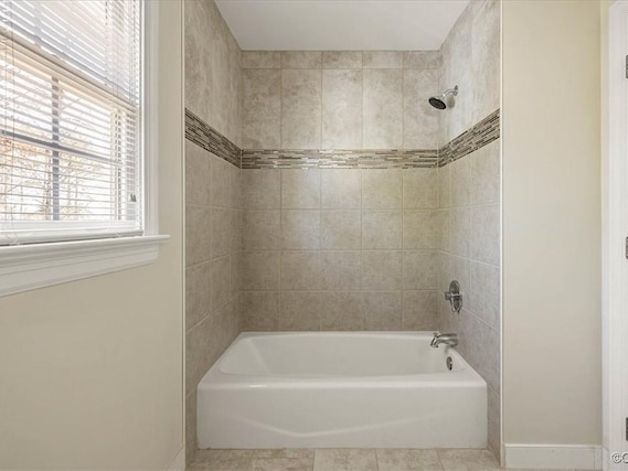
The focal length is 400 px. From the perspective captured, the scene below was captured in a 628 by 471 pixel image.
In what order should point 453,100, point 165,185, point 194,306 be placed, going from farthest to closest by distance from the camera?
point 453,100
point 194,306
point 165,185

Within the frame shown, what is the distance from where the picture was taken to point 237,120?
2766 mm

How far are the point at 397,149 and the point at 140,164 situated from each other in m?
1.85

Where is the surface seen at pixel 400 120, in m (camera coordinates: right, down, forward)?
(0.62, -0.82, 2.84)

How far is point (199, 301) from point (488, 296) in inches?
57.5

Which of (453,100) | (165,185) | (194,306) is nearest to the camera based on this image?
(165,185)

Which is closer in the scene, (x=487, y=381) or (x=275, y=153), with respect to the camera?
(x=487, y=381)

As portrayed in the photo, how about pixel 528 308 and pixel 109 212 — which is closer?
pixel 109 212

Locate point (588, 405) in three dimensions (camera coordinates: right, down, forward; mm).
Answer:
(1275, 788, 1820)

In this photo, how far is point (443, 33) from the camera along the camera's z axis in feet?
8.51

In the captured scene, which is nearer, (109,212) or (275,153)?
(109,212)

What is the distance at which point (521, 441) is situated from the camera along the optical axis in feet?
6.08

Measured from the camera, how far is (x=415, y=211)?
113 inches

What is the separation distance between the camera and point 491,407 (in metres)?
1.97

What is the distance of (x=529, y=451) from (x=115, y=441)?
176 centimetres

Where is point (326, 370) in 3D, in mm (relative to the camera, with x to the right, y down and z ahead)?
(86, 931, 2774)

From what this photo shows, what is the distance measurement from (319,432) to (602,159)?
187 cm

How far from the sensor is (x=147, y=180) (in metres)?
1.54

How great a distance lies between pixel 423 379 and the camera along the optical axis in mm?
2040

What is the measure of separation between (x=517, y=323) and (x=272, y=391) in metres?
1.23

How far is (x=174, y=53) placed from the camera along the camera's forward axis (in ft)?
5.71

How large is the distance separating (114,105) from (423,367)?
2.31 metres

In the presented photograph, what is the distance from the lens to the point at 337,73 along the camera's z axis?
285cm
